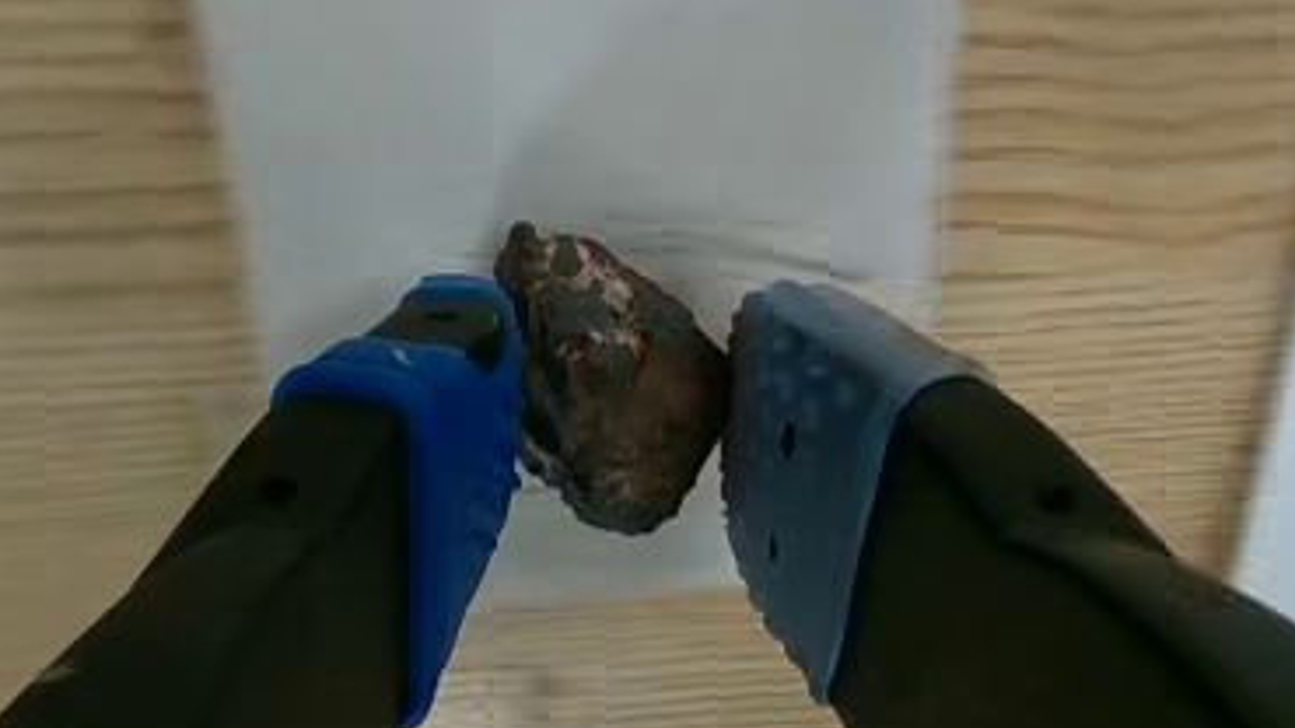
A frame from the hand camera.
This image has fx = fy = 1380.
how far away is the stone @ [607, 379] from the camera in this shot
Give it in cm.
approximately 13.1 cm

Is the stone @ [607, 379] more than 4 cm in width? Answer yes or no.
no

